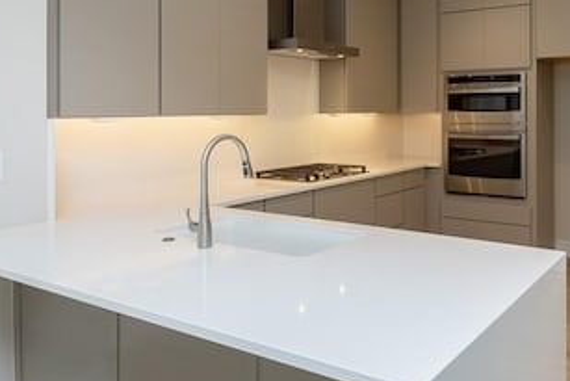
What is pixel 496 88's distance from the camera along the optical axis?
165 inches

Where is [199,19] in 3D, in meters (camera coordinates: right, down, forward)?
(-0.45, -0.95, 3.17)

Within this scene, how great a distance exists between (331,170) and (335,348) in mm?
3039

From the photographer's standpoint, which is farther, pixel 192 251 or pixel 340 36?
pixel 340 36

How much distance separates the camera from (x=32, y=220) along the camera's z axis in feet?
8.50

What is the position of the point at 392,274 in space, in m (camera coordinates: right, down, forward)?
(0.31, 0.23, 1.55)

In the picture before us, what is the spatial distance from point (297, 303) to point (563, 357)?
92 centimetres

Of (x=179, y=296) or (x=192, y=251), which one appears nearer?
(x=179, y=296)

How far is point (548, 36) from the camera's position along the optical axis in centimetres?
387

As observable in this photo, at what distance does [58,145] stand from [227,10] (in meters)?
1.15

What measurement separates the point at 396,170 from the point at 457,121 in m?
0.71

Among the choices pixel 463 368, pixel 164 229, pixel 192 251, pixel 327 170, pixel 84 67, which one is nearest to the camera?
pixel 463 368

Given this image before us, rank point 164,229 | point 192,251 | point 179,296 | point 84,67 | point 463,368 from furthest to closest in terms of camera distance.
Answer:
point 84,67 > point 164,229 > point 192,251 > point 179,296 > point 463,368

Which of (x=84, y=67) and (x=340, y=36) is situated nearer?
(x=84, y=67)

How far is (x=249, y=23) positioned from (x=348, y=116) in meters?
1.62

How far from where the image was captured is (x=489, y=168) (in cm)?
430

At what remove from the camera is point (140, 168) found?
3456 mm

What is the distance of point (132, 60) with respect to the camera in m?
2.89

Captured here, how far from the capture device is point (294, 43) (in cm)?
364

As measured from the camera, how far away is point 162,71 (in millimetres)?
3023

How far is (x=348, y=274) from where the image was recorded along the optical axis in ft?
5.18

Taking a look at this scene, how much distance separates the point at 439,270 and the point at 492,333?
365 millimetres

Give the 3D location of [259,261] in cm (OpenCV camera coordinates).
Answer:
(-7, 21, 178)
